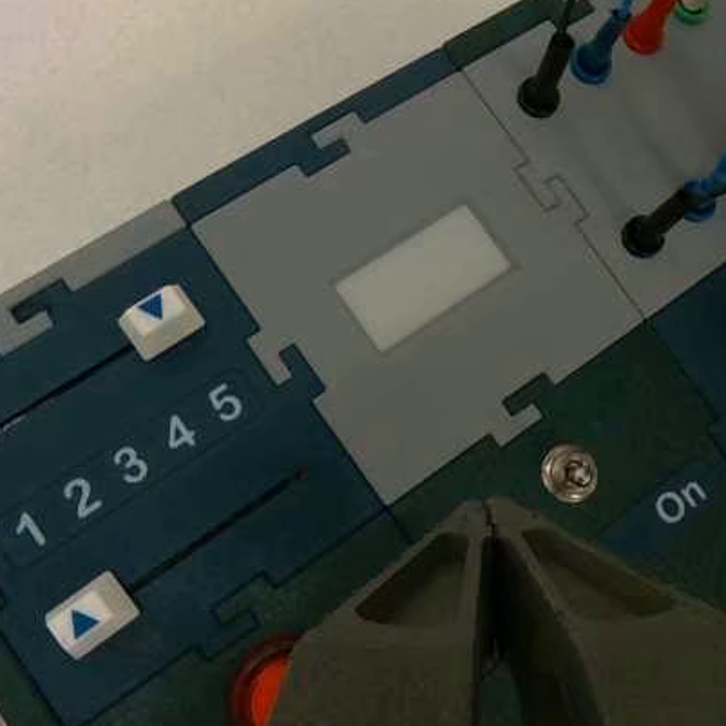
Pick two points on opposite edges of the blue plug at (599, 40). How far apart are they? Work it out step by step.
Actual span ≈ 2.4 cm
Edge pixels: (584, 82), (610, 13)
Span in the image = √((610 - 584)² + (82 - 13)²) = 74 px
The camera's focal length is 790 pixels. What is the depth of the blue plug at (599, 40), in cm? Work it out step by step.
Depth = focal length × actual span / span in the image = 790 × 2.4 / 74 = 25.6 cm
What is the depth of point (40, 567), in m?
0.20
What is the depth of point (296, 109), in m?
0.33
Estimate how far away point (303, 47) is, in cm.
33.5
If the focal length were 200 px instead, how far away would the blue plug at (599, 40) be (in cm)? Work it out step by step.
Depth = focal length × actual span / span in the image = 200 × 2.4 / 74 = 6.5 cm
